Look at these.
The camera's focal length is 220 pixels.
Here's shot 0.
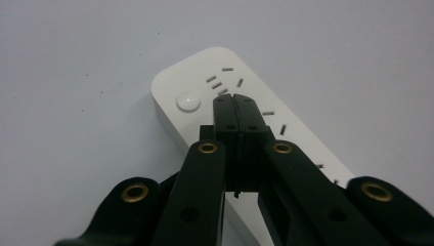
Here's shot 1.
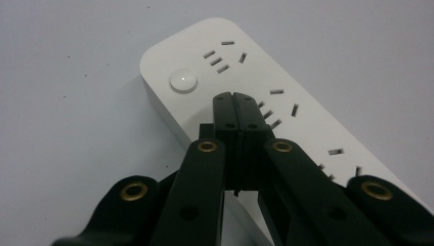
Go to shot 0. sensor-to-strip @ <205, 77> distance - 15.1 cm.
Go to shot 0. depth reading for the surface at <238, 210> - 11.4 cm.
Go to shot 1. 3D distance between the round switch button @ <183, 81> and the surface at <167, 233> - 8.6 cm.
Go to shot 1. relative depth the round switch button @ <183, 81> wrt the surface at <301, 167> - 5.3 cm.
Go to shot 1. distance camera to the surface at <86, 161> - 13.2 cm.
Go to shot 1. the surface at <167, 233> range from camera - 4.6 cm.
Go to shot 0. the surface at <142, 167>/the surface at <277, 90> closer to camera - The surface at <142, 167>.
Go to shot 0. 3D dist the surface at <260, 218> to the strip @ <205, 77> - 9.3 cm.
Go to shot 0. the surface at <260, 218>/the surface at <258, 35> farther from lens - The surface at <258, 35>.
